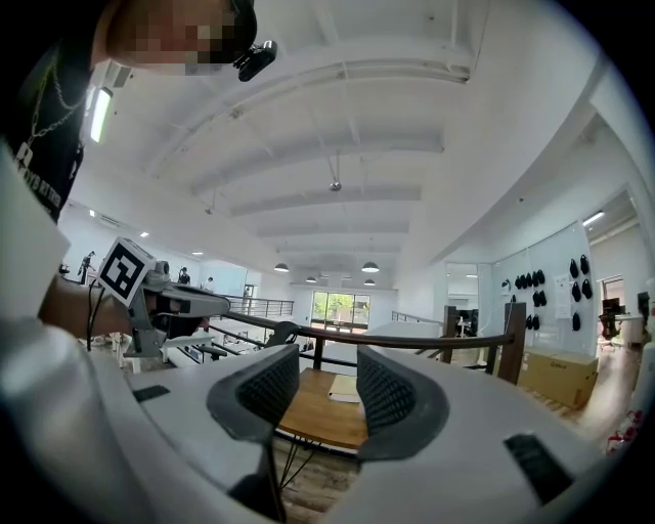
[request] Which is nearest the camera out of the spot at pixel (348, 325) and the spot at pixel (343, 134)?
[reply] the spot at pixel (343, 134)
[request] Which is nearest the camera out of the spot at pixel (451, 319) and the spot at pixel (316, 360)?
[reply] the spot at pixel (316, 360)
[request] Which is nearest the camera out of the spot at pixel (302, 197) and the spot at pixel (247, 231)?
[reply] the spot at pixel (302, 197)
